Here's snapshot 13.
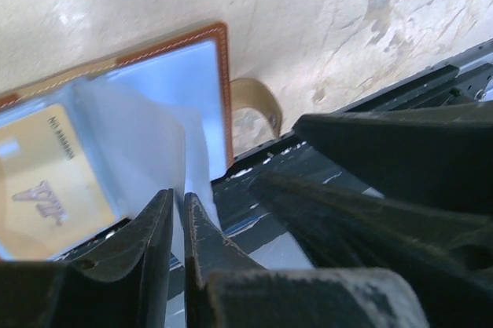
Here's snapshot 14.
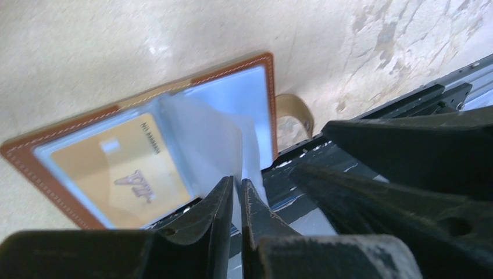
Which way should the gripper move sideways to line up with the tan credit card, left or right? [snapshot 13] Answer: left
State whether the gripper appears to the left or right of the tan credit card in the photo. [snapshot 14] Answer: right
